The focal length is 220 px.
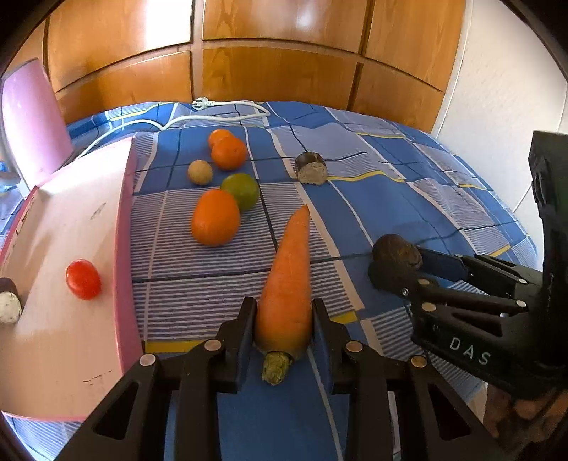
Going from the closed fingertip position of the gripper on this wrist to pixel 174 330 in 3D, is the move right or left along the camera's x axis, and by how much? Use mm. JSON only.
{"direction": "left", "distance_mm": 62}

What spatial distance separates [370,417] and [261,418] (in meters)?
0.07

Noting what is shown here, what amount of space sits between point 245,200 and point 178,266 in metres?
0.07

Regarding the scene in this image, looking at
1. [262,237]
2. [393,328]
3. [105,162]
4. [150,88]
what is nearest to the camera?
[393,328]

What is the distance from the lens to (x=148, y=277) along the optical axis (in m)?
0.13

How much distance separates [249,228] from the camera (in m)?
0.17

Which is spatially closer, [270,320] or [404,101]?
[270,320]

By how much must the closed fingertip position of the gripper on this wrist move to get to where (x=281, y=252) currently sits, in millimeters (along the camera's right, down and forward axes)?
(0, -31, 6)

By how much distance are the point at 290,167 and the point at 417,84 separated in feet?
1.98

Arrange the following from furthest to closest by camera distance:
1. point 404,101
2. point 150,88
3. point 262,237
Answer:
point 404,101 → point 150,88 → point 262,237

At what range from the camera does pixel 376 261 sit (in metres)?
0.14

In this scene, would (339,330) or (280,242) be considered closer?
(339,330)

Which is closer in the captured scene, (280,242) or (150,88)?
(280,242)

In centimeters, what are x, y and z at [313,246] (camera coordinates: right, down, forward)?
(2.4, 0.0, 16.3)

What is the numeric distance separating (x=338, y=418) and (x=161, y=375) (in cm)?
9.0

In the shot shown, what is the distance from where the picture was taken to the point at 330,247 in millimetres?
164

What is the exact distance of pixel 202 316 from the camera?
0.12 metres

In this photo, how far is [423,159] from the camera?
0.33m

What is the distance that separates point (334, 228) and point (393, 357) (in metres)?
0.11

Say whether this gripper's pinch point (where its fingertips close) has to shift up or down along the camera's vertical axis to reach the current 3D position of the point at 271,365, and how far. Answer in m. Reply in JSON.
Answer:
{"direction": "down", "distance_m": 0.020}

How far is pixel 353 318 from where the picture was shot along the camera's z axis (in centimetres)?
12.7

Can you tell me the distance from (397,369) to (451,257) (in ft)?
0.36

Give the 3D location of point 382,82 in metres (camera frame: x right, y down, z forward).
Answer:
(0.277, -0.449, 0.424)

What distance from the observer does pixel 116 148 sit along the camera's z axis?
0.645 feet

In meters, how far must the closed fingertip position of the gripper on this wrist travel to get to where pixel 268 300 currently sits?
0.03

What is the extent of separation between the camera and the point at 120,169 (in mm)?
203

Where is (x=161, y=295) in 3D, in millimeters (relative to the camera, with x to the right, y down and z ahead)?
(-77, 32, 122)
